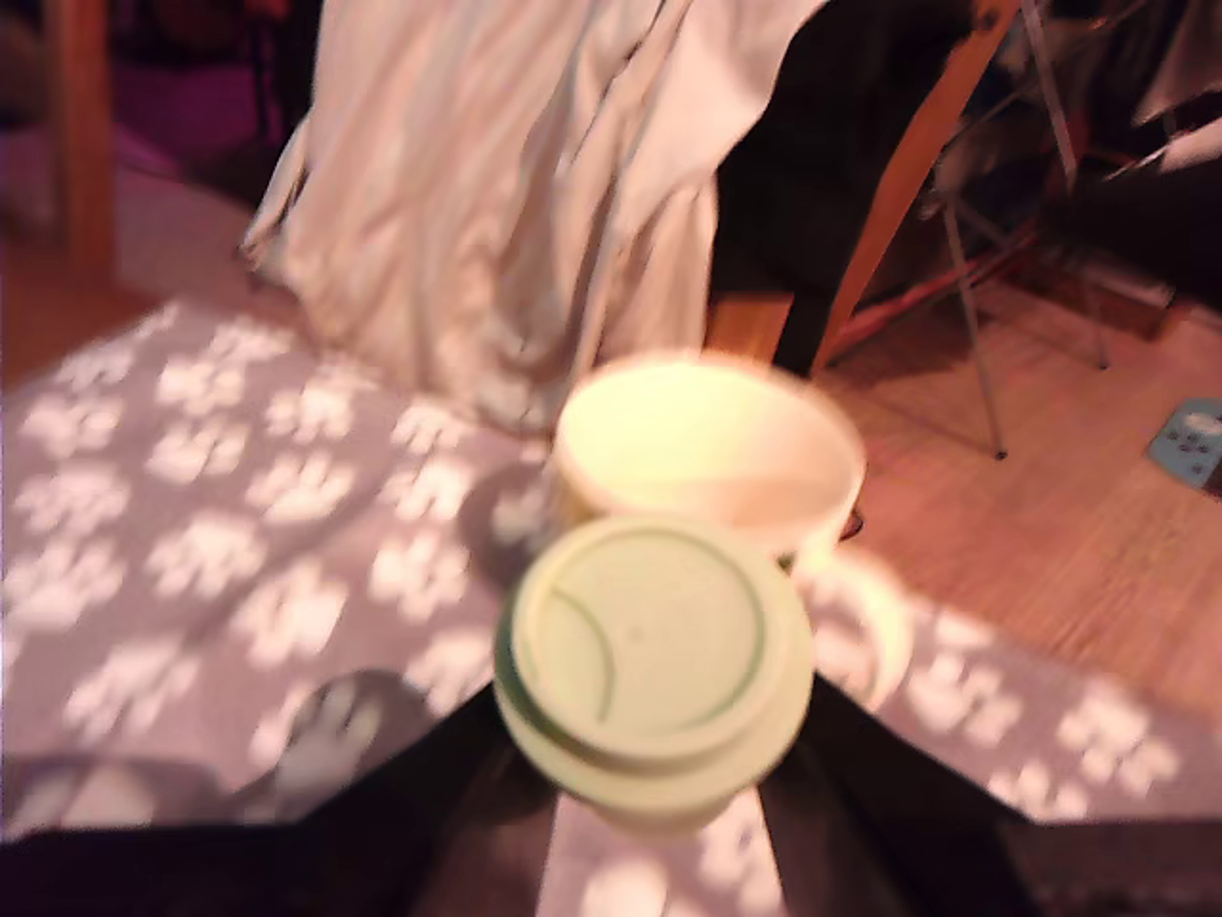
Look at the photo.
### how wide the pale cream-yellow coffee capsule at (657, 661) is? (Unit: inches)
1.3 in

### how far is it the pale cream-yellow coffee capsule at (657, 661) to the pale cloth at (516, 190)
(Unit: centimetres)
44.0 cm

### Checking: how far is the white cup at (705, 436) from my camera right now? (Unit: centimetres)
26.6 cm

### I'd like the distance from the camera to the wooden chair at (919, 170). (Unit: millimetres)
651 mm

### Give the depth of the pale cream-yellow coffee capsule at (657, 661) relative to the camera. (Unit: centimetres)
8.8 cm

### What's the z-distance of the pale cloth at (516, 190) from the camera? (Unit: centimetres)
48.6 cm

